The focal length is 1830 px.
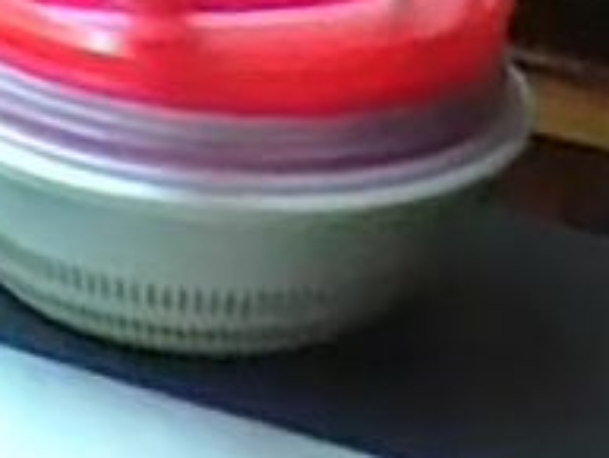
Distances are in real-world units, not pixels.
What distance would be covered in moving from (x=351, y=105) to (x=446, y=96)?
0.174ft

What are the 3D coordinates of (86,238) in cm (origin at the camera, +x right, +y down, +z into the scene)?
(-9.9, 0.4, 83.3)

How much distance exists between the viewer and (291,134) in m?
0.807

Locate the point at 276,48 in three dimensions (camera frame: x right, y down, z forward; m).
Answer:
(-0.012, -0.078, 0.801)

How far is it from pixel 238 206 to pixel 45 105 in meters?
0.099

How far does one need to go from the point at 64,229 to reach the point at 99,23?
96mm

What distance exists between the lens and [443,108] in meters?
0.841

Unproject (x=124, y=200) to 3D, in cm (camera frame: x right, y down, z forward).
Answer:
(-7.9, -1.3, 80.7)

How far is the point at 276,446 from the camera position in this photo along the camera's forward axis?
0.819 metres

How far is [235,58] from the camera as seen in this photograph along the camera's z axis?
2.619ft

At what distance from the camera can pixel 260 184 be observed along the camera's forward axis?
80.3 cm

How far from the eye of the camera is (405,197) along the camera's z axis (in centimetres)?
82.4

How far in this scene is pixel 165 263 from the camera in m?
0.832

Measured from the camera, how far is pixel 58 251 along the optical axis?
2.793 feet

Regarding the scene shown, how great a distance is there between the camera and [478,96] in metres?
0.862
